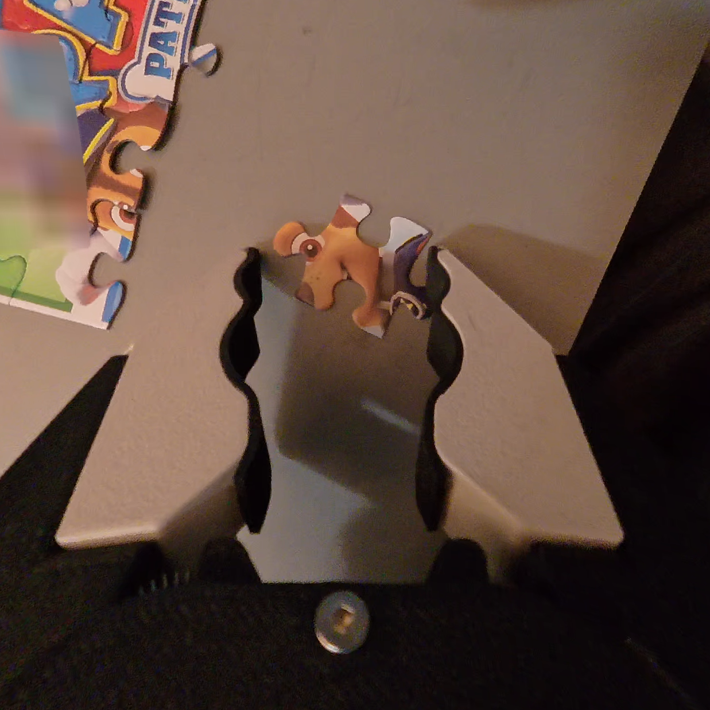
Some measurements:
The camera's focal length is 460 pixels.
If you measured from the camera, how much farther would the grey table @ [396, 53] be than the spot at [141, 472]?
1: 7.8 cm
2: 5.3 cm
1

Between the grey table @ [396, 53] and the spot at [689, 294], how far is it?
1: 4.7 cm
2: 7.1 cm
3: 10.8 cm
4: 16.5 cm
4

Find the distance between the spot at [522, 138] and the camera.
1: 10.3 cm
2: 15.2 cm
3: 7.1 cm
2

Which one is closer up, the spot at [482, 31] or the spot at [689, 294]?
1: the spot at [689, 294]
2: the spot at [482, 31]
2

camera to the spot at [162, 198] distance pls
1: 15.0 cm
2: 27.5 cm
1

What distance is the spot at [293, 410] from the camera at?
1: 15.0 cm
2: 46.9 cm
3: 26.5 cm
1

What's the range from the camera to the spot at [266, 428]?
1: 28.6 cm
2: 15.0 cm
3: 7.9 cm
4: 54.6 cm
2

